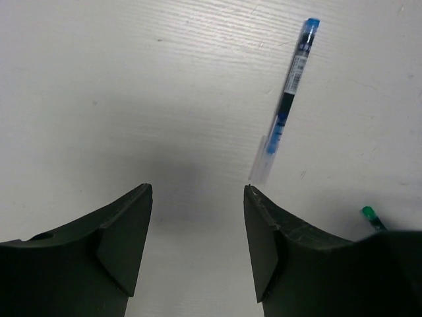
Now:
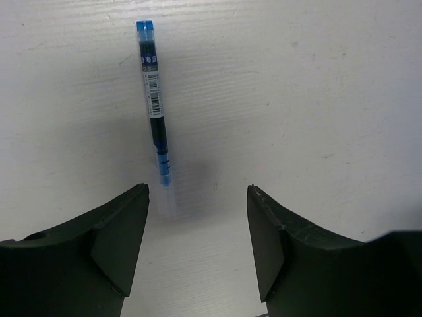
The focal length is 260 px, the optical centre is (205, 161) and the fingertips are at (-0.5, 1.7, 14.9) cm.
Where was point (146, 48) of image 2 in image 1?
[307, 39]
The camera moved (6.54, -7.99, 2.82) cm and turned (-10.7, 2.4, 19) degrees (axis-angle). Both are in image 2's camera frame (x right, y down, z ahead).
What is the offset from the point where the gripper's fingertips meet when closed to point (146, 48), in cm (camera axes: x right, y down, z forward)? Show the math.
Match in image 1: (307, 39)
Lens distortion: small
With the camera's turn undone = (307, 39) rotated by (10.7, -2.4, -19) degrees = (248, -53)
Disparity in x = 248 - 146 = 102 px
Pixels from centre = 248 - 205 = 43 px
Depth = (focal length × move right - pixels from centre × move ahead) / disparity = (260 × 6.54 - 43 × 2.82) / 102 = (1700.4 - 121.26) / 102 = 1579.14 / 102 = 15.5 cm
Right of the camera = (x - centre x) × depth / focal length = (146 - 205) × 15.5 / 260 = -3.5 cm
Down from the camera = (y - centre y) × depth / focal length = (48 - 161) × 15.5 / 260 = -6.7 cm
From the fingertips = (right, down, depth) - fingertips = (-3.5, -6.7, 15.5) - (-0.5, 1.7, 14.9) = (-3.0, -8.4, 0.6) cm
Between the fingers? no
